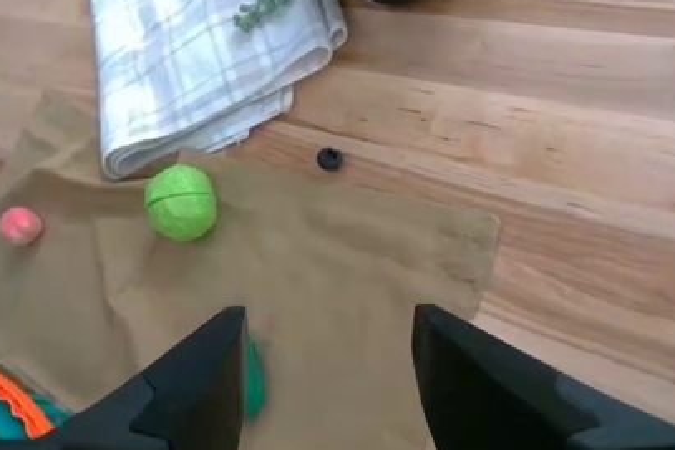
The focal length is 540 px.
Operator: To get the tool pointing straight at the folded cloth @ x=193, y=37, which way do I go and by how much in cm?
Robot: Left: 7.9 cm, up: 5.2 cm
Operator: From the fingertips, how far forward (along the gripper axis) is the folded cloth @ x=193, y=37 in cm?
Robot: Around 33.4 cm
